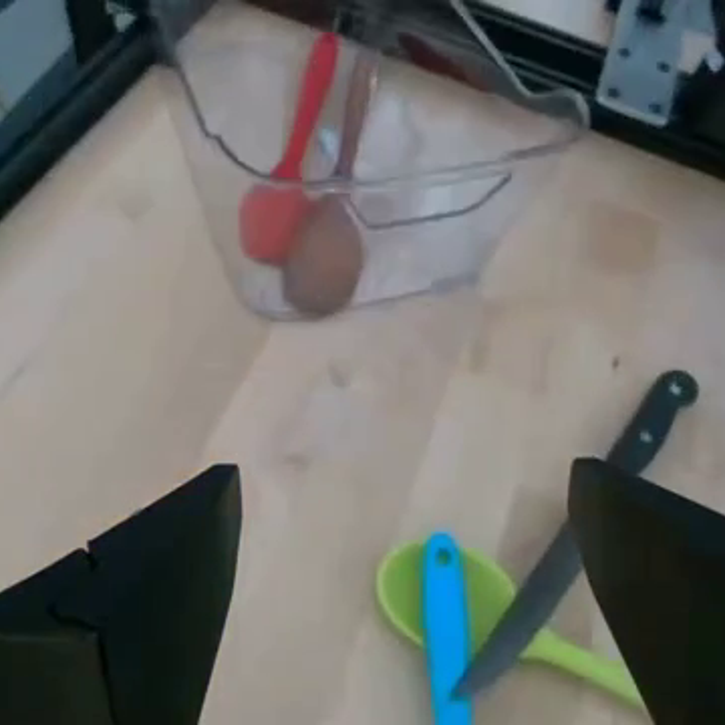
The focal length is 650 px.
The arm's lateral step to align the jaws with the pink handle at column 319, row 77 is 2.5 cm to the left.
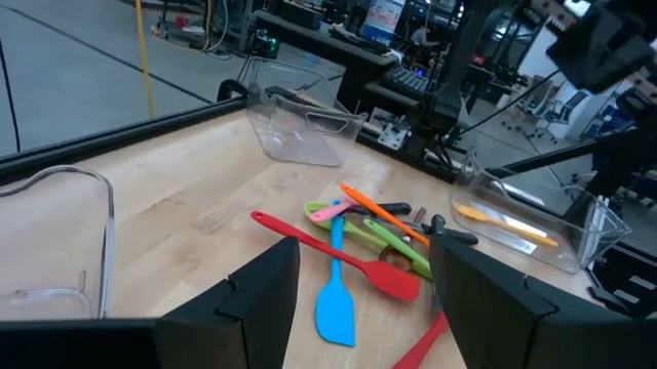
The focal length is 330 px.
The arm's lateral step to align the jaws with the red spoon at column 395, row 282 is 6.0 cm to the right.
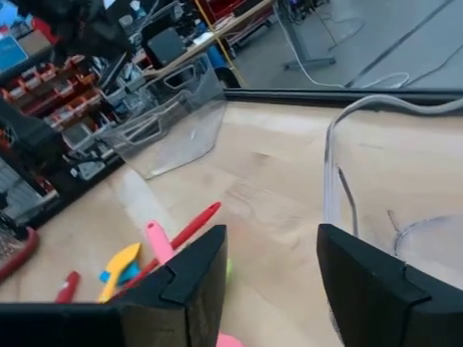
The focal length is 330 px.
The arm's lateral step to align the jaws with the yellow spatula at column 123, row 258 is 14.8 cm to the left.
